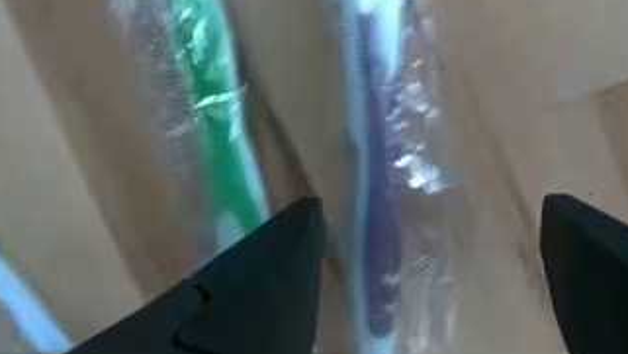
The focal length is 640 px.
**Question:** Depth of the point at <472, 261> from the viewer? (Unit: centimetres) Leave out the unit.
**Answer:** 12.1

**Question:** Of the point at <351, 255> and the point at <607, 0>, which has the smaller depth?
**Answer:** point at <607, 0>

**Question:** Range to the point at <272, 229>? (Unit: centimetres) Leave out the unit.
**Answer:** 9.1

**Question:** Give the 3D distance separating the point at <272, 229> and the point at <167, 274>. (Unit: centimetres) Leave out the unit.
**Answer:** 5.2

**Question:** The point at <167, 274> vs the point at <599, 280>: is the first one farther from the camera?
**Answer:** Yep

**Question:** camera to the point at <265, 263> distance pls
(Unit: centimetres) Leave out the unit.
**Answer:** 8.0

